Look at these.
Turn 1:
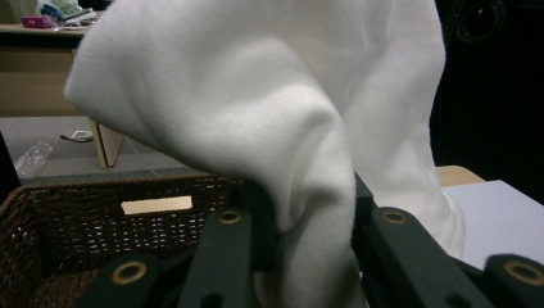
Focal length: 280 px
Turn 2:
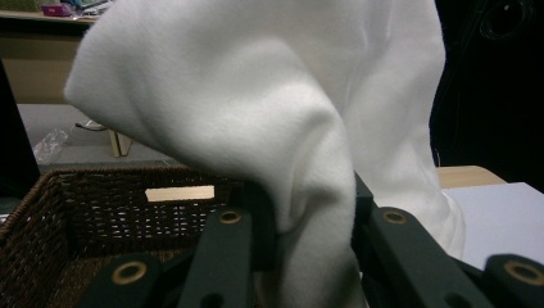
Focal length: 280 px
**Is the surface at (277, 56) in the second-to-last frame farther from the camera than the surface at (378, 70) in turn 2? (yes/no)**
no

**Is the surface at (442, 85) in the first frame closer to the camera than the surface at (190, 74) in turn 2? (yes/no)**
no

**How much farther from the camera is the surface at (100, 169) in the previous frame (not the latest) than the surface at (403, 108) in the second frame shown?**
154.5 centimeters

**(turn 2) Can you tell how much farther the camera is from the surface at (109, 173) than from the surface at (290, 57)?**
22.1 centimeters

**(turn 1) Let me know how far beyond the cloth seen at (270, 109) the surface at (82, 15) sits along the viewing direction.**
152.5 centimeters

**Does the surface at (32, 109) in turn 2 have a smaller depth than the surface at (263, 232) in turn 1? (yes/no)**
no

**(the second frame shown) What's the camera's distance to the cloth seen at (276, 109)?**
7.4 centimeters

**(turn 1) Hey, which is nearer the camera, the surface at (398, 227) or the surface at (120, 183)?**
the surface at (398, 227)

